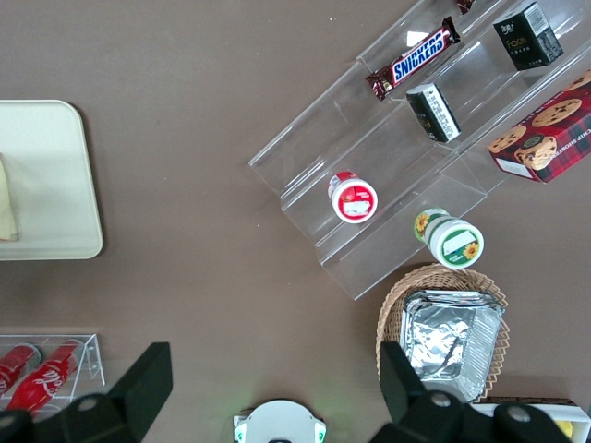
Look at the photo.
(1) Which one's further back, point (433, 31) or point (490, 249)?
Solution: point (490, 249)
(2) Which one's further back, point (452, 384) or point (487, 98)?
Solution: point (452, 384)
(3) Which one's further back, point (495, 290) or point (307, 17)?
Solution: point (495, 290)
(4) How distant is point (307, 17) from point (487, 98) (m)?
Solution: about 0.293 metres
